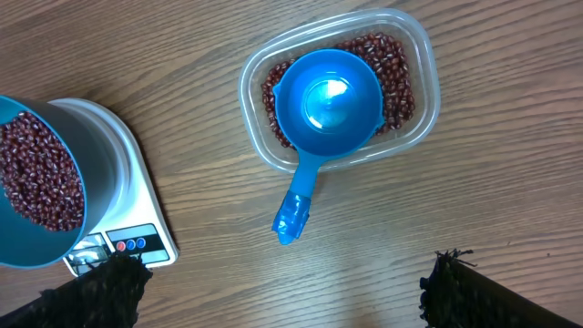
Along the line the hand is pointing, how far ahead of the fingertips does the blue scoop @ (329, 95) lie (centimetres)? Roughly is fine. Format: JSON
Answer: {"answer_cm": 19}
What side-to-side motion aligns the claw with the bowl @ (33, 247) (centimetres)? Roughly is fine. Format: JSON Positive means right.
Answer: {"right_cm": -27}
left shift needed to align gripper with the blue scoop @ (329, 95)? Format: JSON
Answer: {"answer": false}
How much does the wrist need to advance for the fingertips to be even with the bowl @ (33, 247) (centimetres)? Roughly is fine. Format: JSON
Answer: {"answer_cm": 17}
